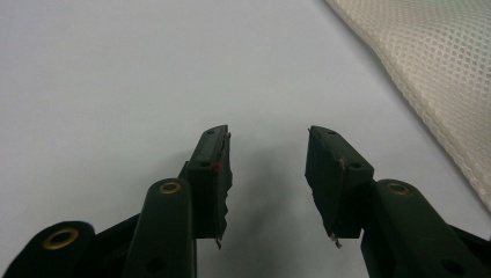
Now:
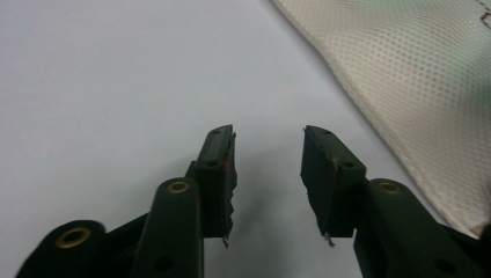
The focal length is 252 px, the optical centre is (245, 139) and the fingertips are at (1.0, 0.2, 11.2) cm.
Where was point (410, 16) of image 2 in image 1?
[477, 12]
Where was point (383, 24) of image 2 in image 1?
[446, 20]
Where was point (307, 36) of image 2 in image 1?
[358, 31]
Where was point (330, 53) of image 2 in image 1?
[384, 49]
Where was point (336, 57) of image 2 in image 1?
[391, 53]
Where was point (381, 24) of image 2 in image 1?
[444, 20]
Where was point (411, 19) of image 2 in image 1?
[479, 15]
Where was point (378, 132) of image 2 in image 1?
[435, 137]
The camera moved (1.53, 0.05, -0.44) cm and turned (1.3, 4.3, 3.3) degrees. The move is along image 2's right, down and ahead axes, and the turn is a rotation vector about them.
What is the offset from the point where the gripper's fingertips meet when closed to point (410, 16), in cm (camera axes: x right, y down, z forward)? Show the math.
Match in image 1: (477, 12)
Lens distortion: small
Corrected for the turn = (477, 12) rotated by (-1.3, -4.3, -3.3) degrees = (435, 15)
Parallax in x = 435 − 410 = 25 px
Pixels from centre = 435 − 245 = 190 px
Depth = (focal length × move right − pixels from centre × move ahead) / parallax = (252 × 1.53 − 190 × (-0.44)) / 25 = (385.56 − (-83.6)) / 25 = 469.16 / 25 = 18.8 cm
Right of the camera = (x − centre x) × depth / focal length = (410 − 245) × 18.8 / 252 = 12.3 cm
Down from the camera = (y − centre y) × depth / focal length = (16 − 139) × 18.8 / 252 = -9.2 cm
From the fingertips = (right, down, depth) − fingertips = (12.3, -9.2, 18.8) − (1.0, 0.2, 11.2) = (11.3, -9.4, 7.6) cm
If I closed now, would that point be between the fingertips? no
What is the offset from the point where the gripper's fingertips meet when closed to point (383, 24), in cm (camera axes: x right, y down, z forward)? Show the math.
Match in image 1: (446, 20)
Lens distortion: small
Corrected for the turn = (446, 20) rotated by (-1.3, -4.3, -3.3) degrees = (409, 23)
Parallax in x = 409 − 383 = 26 px
Pixels from centre = 409 − 245 = 164 px
Depth = (focal length × move right − pixels from centre × move ahead) / parallax = (252 × 1.53 − 164 × (-0.44)) / 26 = (385.56 − (-72.16)) / 26 = 457.72 / 26 = 17.6 cm
Right of the camera ≈ 9.8 cm
Down from the camera ≈ -8.1 cm
From the fingertips = (right, down, depth) − fingertips = (9.8, -8.1, 17.6) − (1.0, 0.2, 11.2) = (8.8, -8.3, 6.4) cm
If I closed now, would that point be between the fingertips? no
